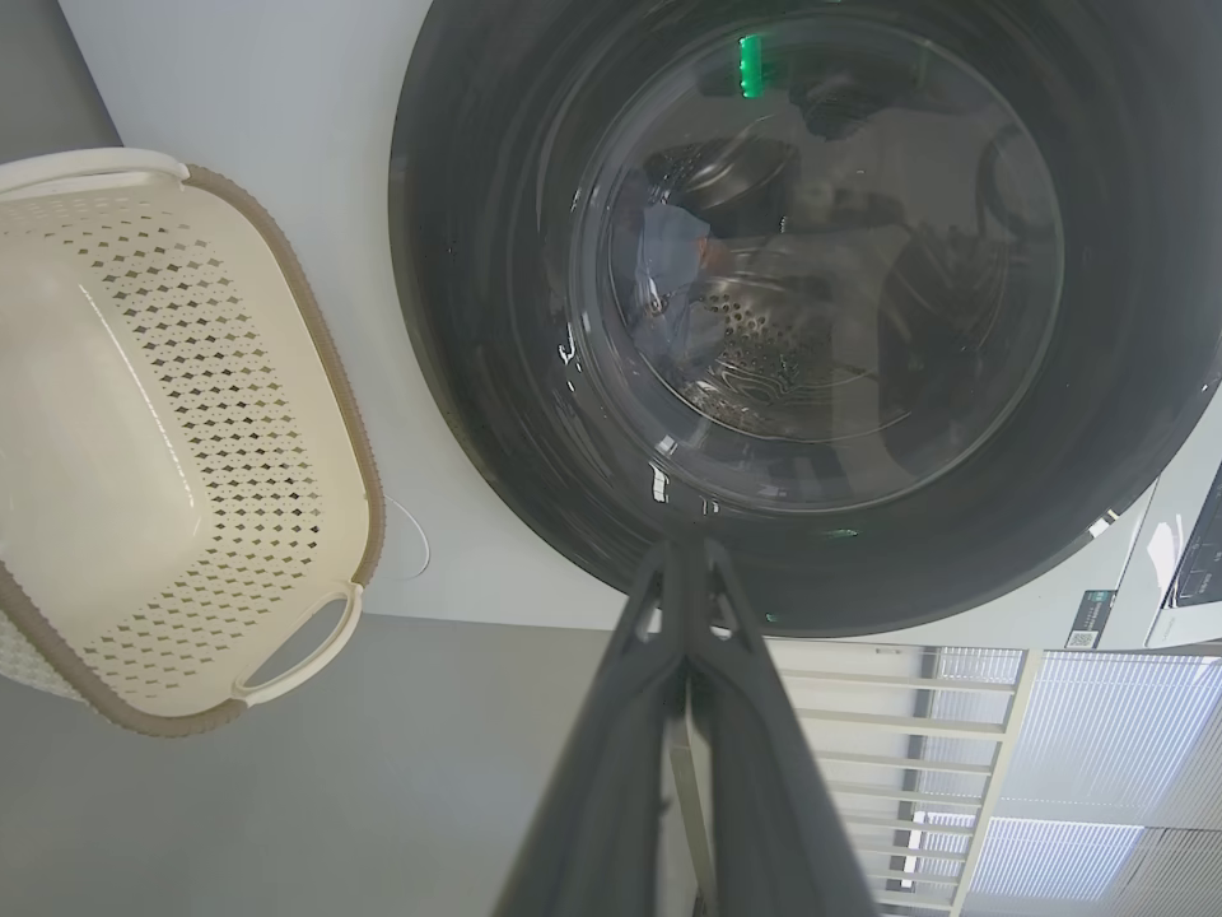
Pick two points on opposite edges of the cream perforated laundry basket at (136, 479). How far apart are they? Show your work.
Actual size ≈ 28.4 cm
Endpoints: (136, 150), (136, 730)
Apparent size = 730 - 150 = 580 px
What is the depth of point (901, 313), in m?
0.40
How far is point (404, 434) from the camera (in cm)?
47.0
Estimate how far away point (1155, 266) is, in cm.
30.4
